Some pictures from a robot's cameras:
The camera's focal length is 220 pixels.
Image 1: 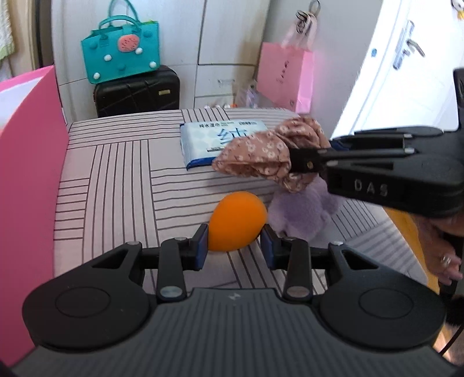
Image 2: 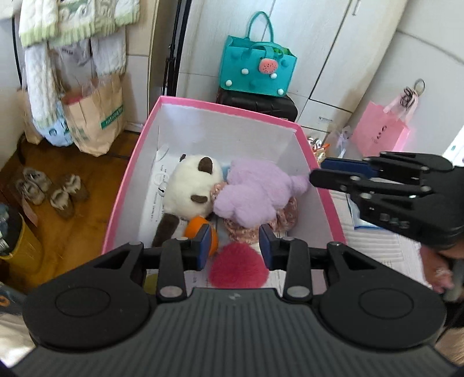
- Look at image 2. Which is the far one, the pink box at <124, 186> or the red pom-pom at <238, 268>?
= red pom-pom
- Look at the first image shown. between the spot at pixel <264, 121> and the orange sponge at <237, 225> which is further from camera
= spot at pixel <264, 121>
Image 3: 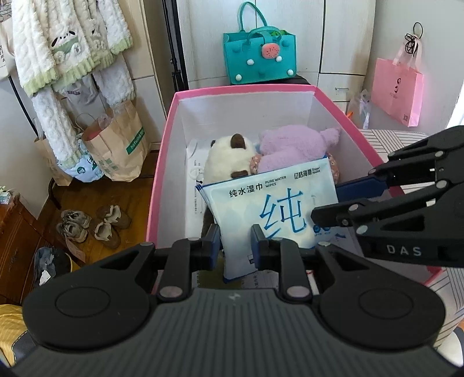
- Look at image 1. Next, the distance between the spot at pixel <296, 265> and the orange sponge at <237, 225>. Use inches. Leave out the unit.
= 2.6
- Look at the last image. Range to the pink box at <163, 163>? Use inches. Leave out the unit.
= 7.3
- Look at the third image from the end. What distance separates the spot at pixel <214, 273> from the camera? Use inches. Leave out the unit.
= 6.3
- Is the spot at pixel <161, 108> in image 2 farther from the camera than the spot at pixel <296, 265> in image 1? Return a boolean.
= True
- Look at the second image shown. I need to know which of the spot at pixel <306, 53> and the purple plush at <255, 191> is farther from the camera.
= spot at pixel <306, 53>
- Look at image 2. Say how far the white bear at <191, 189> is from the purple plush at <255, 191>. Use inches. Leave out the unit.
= 2.8
